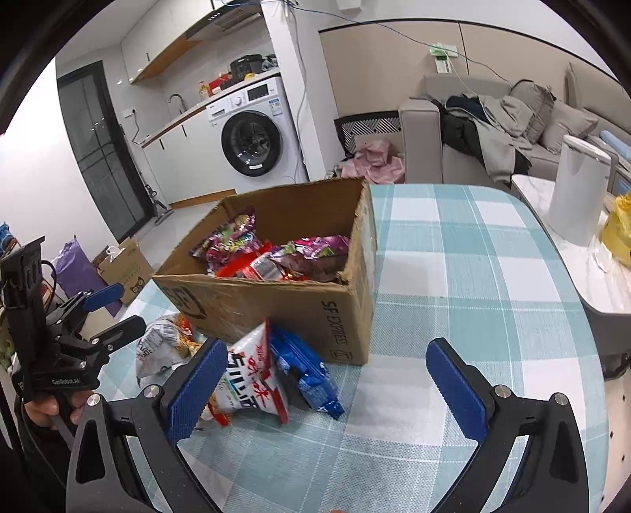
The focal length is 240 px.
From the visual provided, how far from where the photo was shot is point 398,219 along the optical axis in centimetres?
40.2

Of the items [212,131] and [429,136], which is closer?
[429,136]

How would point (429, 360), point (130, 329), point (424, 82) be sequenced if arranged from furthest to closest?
point (424, 82) > point (130, 329) > point (429, 360)

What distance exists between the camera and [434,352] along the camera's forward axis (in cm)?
9.7

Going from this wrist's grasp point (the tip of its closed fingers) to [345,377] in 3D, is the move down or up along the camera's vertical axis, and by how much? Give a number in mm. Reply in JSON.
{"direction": "down", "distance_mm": 65}

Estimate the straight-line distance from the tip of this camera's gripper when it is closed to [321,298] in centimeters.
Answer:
3.6

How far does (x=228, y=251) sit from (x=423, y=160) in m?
1.349

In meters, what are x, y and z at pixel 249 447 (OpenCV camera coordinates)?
(-0.073, 0.166, 0.179)

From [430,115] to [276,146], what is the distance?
1.233 meters

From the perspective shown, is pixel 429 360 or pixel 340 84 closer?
pixel 429 360

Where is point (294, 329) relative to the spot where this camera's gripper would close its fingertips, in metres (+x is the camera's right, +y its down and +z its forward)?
(-0.027, 0.011, 0.068)

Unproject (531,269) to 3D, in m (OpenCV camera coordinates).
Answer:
(0.292, -0.006, 0.253)

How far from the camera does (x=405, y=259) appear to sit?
326 millimetres

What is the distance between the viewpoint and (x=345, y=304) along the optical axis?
0.157 m

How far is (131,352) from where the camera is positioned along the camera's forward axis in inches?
11.51

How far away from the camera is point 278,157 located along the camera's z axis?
183.7 centimetres

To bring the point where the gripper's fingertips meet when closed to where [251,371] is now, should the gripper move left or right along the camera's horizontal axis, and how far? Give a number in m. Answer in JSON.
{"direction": "left", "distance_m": 0.062}

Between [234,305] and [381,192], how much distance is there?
408mm

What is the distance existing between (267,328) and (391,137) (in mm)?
2510

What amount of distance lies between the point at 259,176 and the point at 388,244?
201.2cm

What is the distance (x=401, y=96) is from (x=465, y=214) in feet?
7.809

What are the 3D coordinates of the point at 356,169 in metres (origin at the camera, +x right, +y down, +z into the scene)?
(0.265, -0.903, 1.967)

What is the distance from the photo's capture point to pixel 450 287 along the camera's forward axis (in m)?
0.271

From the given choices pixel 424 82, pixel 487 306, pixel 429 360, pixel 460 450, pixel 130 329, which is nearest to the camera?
pixel 429 360

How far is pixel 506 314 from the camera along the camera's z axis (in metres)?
0.221

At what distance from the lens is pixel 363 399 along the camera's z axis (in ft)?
0.656
